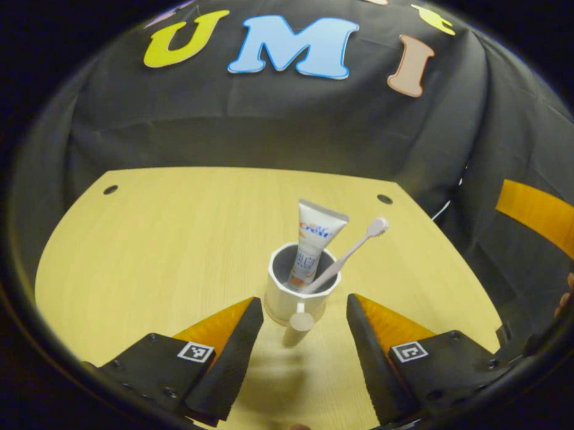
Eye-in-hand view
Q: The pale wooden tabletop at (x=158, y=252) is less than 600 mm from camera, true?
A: Yes
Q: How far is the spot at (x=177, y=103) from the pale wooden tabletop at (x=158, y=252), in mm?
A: Around 582 mm
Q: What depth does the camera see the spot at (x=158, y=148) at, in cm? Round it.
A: Around 63 cm
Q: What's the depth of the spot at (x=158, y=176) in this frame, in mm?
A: Around 568 mm
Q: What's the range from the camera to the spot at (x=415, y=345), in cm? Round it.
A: Around 6 cm
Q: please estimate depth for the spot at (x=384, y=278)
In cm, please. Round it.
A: Around 35 cm
